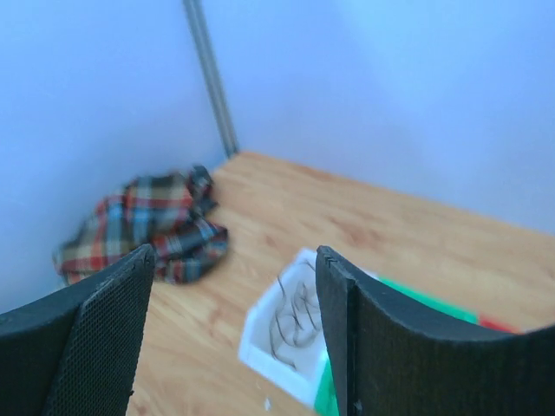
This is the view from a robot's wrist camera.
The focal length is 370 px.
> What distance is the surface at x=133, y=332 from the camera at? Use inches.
approximately 4.6 inches
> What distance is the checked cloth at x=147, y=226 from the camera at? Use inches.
approximately 25.7 inches
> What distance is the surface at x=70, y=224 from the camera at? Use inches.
approximately 28.9 inches
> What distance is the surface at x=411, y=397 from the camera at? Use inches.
approximately 2.6 inches
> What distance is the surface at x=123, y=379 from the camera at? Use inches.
approximately 4.3 inches
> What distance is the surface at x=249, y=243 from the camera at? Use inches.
approximately 28.3 inches
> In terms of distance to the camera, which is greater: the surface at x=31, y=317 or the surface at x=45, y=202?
the surface at x=45, y=202
